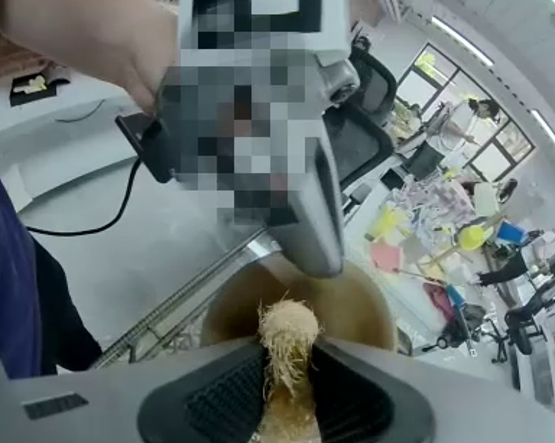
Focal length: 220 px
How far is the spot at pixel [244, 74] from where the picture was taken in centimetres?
The spot at pixel [244, 74] sits about 7.1cm away.
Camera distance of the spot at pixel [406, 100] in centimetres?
377.1cm.
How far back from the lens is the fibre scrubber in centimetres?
9.1cm or so.
